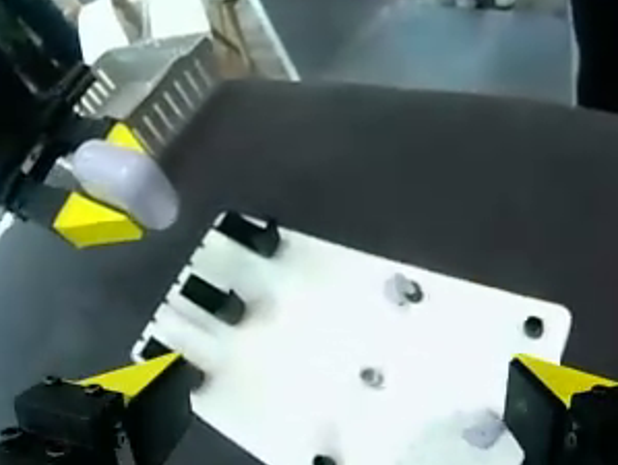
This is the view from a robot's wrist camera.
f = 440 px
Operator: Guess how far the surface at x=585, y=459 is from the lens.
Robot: about 5.9 centimetres
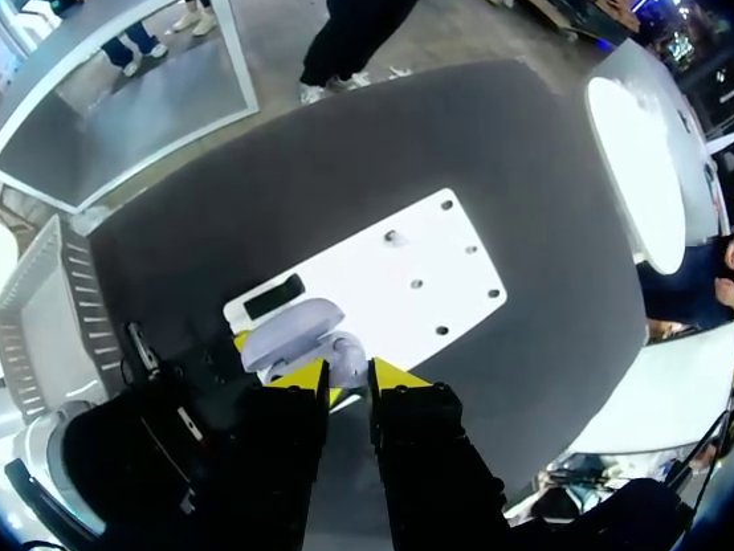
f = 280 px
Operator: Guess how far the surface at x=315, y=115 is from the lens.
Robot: about 30.5 centimetres
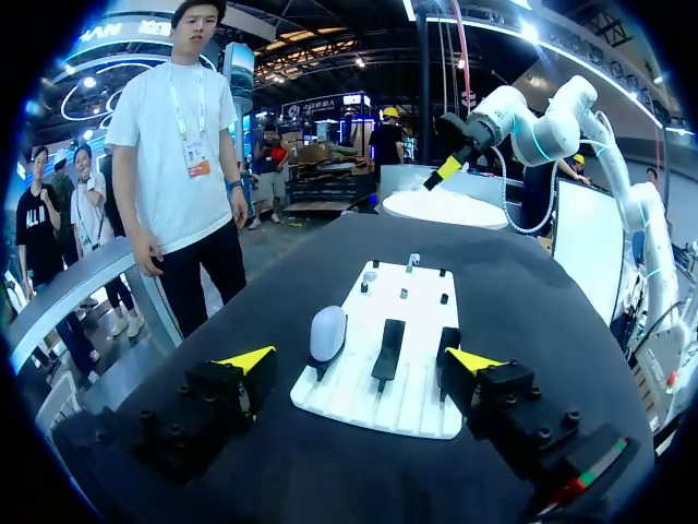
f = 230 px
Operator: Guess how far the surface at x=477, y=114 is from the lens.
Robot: about 35.6 centimetres
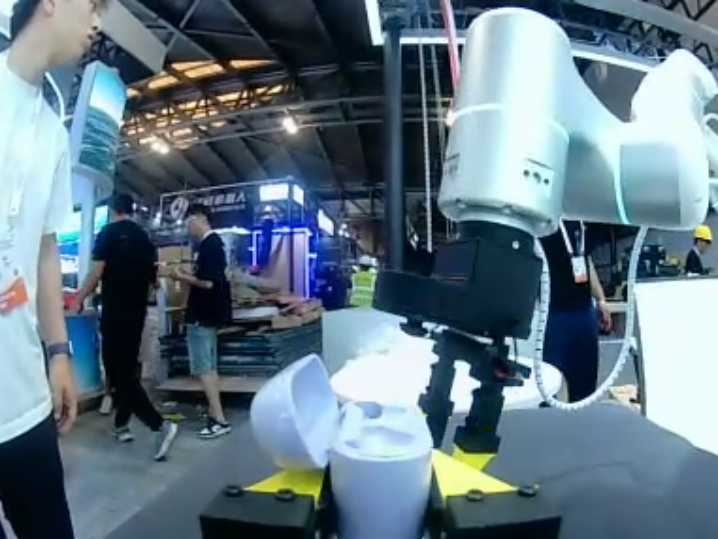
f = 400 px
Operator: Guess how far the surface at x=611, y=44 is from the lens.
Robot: about 273.5 centimetres
